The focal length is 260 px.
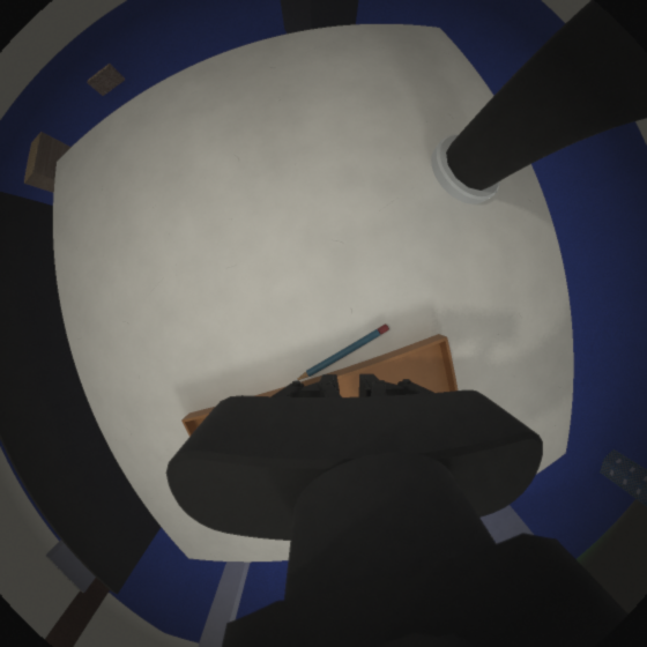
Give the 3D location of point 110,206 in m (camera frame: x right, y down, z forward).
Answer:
(-0.297, -0.164, 0.255)

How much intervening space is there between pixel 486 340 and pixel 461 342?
38 millimetres

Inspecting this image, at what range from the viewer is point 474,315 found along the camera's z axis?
270 millimetres

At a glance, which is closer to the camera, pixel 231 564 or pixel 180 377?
pixel 180 377

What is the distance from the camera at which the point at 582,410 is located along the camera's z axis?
1.05 metres

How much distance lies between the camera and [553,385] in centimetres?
28.1

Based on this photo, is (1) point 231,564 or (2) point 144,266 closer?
(2) point 144,266

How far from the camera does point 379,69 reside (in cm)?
23.5

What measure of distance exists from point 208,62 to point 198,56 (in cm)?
143.4

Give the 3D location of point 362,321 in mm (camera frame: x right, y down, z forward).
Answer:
(40, -2, 271)

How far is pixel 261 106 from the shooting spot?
0.24 metres

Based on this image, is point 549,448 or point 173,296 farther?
point 549,448

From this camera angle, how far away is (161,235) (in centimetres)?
26.0

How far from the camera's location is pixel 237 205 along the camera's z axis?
25.8cm

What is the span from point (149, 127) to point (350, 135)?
28.8cm

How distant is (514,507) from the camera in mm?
1124

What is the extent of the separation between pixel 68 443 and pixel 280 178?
1.961ft

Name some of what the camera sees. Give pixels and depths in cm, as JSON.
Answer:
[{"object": "pen", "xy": [344, 351], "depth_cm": 26.7}]
